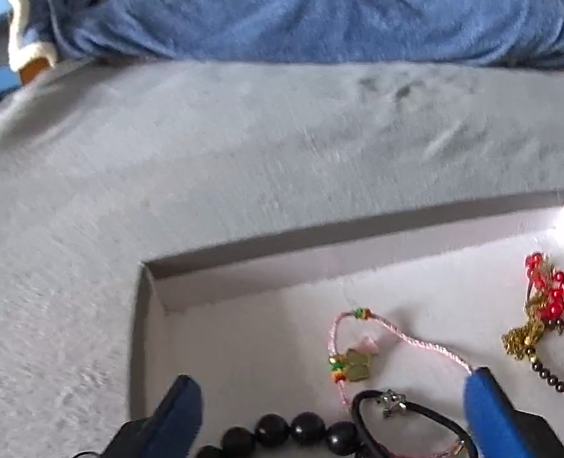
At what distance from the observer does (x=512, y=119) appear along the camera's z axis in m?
0.482

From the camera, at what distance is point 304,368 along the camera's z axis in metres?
0.186

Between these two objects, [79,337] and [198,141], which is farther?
[198,141]

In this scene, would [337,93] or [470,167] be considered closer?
[470,167]

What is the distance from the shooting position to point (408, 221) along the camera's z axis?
23.0 centimetres

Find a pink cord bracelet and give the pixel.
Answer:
(415, 342)

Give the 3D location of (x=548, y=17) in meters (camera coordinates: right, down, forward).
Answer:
(0.580, -0.507, 0.703)

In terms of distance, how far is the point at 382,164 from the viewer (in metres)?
0.366

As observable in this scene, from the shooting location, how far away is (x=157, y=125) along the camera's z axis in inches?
18.49

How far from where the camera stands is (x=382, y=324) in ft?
0.674

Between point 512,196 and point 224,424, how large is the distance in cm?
22.1

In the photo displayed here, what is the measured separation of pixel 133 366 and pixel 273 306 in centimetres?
9.0

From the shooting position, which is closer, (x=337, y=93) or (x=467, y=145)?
(x=467, y=145)

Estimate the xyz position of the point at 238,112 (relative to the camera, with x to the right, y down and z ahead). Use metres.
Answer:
(-0.055, -0.143, 0.489)

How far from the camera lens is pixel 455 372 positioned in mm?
177

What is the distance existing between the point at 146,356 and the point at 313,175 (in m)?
0.224

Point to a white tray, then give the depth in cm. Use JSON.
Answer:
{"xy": [355, 232], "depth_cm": 22.5}

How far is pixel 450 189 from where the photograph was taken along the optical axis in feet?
1.082

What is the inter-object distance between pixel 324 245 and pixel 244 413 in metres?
0.100
